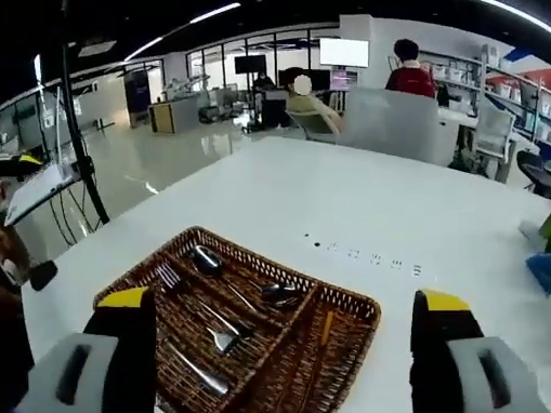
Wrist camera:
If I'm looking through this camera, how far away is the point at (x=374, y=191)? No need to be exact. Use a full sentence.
From where the picture was taken, the point at (x=374, y=191) is about 60 cm away.

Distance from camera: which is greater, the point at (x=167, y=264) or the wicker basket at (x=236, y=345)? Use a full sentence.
Of the point at (x=167, y=264) and the wicker basket at (x=236, y=345), the one sitting further away is the point at (x=167, y=264).

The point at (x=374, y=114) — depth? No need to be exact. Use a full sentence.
From where the picture was taken, the point at (x=374, y=114) is about 93 cm away.

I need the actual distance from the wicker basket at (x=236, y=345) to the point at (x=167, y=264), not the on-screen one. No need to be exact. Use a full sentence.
The actual distance between the wicker basket at (x=236, y=345) and the point at (x=167, y=264) is close to 19 cm.

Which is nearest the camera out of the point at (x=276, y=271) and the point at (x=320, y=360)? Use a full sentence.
The nearer to the camera, of the point at (x=276, y=271) and the point at (x=320, y=360), is the point at (x=320, y=360).

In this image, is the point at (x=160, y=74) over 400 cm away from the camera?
Yes.

